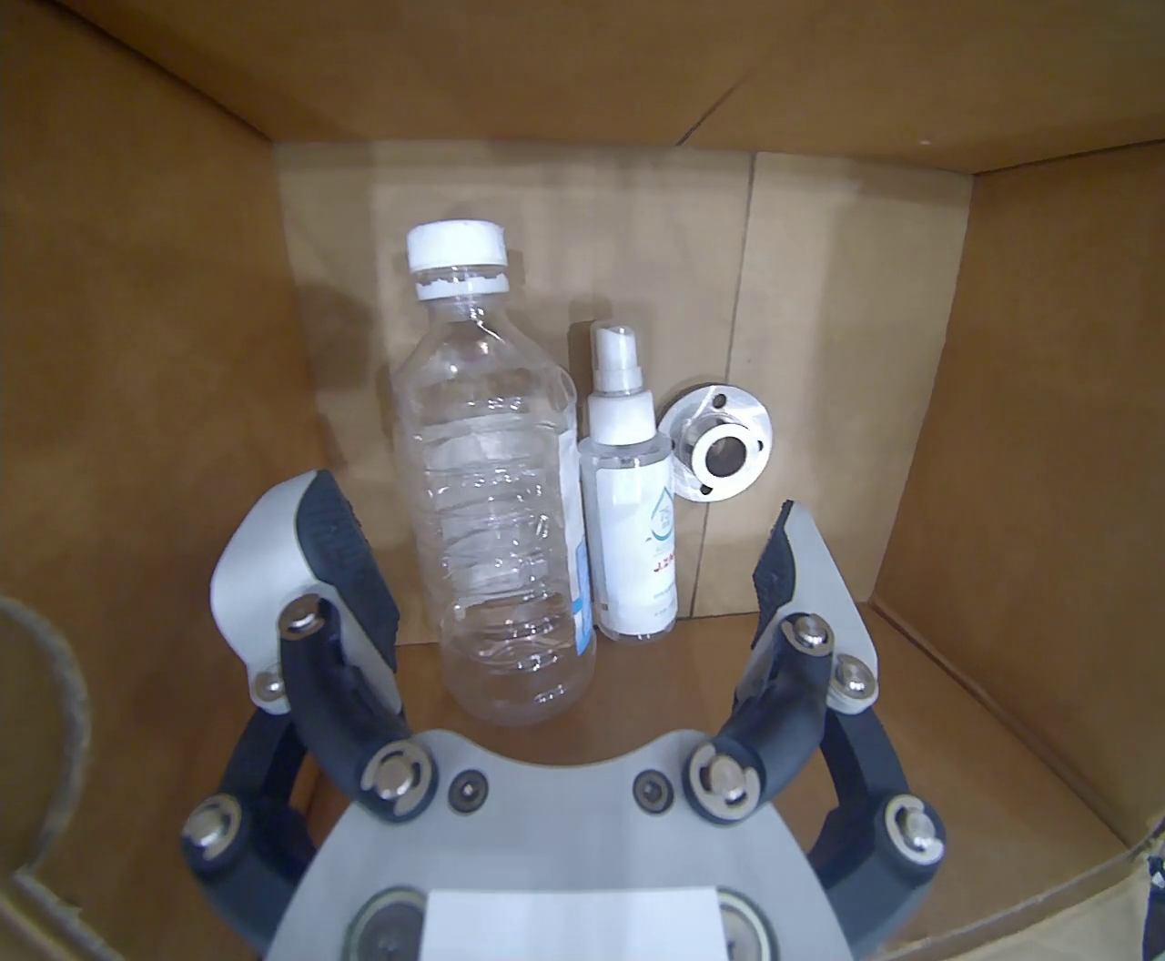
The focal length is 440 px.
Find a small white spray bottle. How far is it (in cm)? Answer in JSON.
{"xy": [624, 455], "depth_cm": 17.4}
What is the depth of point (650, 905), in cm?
4.5
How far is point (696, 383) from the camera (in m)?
0.201
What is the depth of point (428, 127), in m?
0.144
